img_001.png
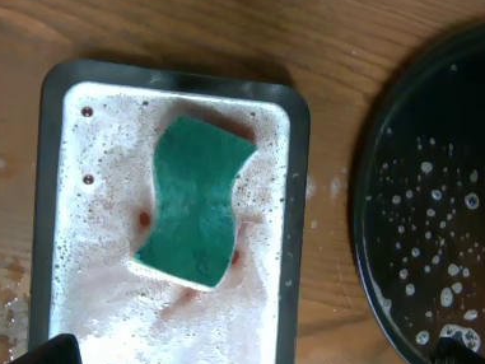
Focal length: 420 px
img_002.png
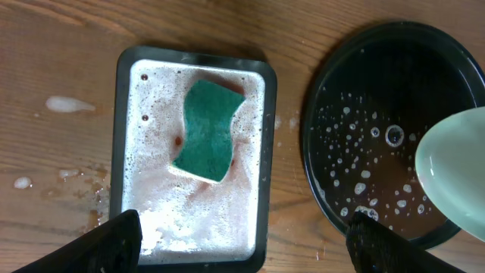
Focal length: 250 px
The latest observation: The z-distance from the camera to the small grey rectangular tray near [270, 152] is 33.7 cm.
